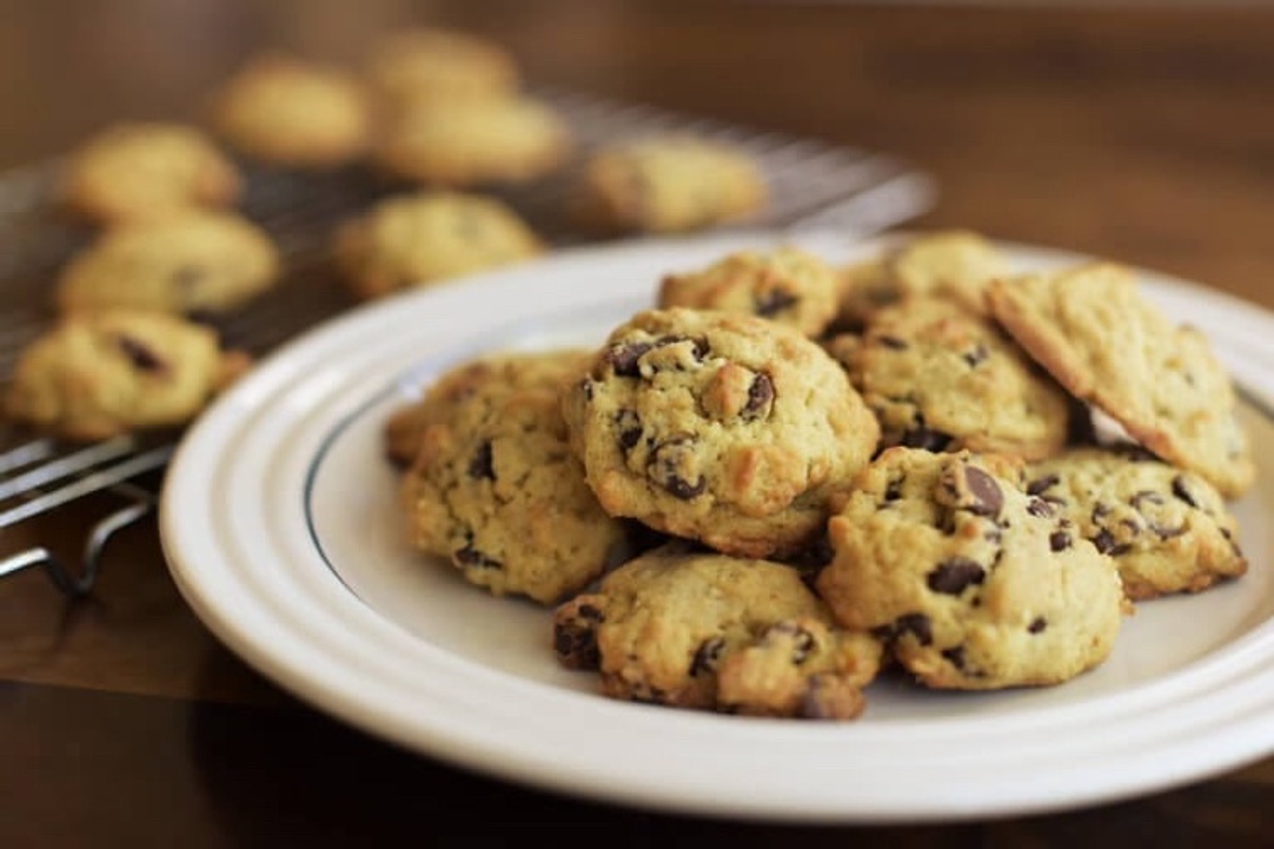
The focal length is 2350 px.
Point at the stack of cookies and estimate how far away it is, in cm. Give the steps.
Position in the image: (841, 476)
Endpoints: (406, 503), (1249, 455)
Apparent size = sqrt((1249 - 406)^2 + (503 - 455)^2) = 844 px
Actual size ≈ 16.3 cm
Distance from the camera = focal length * actual size / apparent size = 2350 * 16.3 / 844 = 45.4 cm
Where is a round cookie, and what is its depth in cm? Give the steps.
Position in the image: (717, 637)
Endpoints: (554, 613), (877, 668)
Apparent size = sqrt((877 - 554)^2 + (668 - 613)^2) = 328 px
Actual size ≈ 6.0 cm
Distance from the camera = focal length * actual size / apparent size = 2350 * 6.0 / 328 = 43.0 cm
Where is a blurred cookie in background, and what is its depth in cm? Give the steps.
Position in the image: (430, 240)
Endpoints: (335, 253), (529, 226)
Apparent size = sqrt((529 - 335)^2 + (253 - 226)^2) = 196 px
Actual size ≈ 5.4 cm
Distance from the camera = focal length * actual size / apparent size = 2350 * 5.4 / 196 = 64.7 cm
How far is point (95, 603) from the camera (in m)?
0.484
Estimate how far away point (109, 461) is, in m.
0.540
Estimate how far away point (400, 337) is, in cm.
55.1
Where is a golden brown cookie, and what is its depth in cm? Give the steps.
Position in the image: (172, 265)
Endpoints: (58, 281), (277, 253)
Apparent size = sqrt((277 - 58)^2 + (281 - 253)^2) = 221 px
Actual size ≈ 5.9 cm
Distance from the camera = focal length * actual size / apparent size = 2350 * 5.9 / 221 = 62.7 cm
